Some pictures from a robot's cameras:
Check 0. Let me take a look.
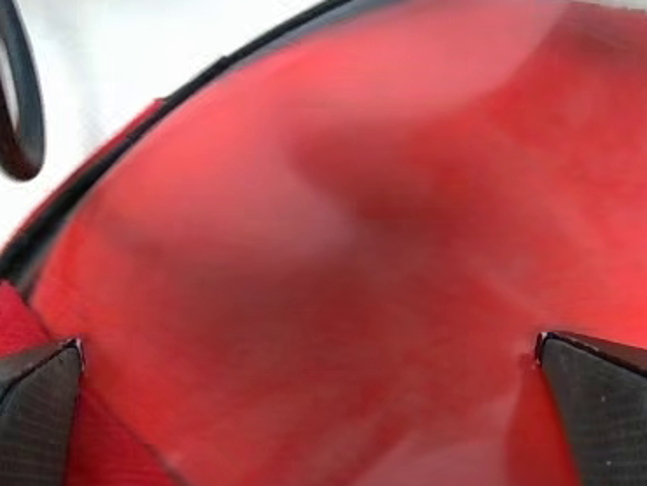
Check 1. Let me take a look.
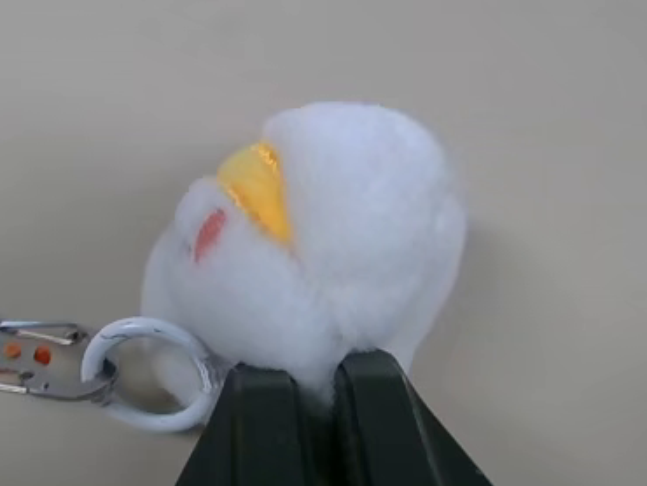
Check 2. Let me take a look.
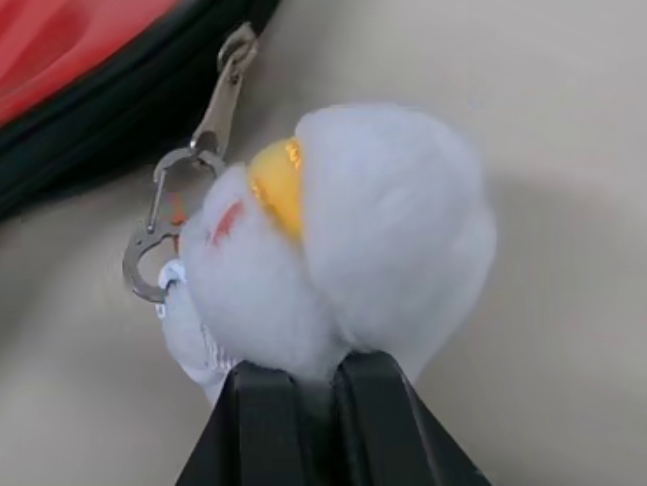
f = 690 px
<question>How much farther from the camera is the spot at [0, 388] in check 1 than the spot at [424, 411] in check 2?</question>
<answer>1.3 in</answer>
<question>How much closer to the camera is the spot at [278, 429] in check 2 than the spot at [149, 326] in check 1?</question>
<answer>1.1 in</answer>
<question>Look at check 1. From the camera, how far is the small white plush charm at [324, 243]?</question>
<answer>3.6 in</answer>
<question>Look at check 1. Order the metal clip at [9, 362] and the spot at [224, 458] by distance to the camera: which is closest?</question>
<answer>The spot at [224, 458]</answer>
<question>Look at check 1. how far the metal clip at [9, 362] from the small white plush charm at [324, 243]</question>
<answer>2.4 in</answer>
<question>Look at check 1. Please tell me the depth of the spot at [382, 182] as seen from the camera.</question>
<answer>3.7 in</answer>
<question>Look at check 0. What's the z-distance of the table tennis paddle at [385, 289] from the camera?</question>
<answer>4.3 in</answer>
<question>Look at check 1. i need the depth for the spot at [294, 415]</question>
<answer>2.9 in</answer>
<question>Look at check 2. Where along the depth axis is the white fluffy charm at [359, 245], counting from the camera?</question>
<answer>3.4 in</answer>
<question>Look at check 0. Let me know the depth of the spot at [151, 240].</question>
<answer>4.4 in</answer>
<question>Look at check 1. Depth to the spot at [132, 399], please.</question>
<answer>4.3 in</answer>
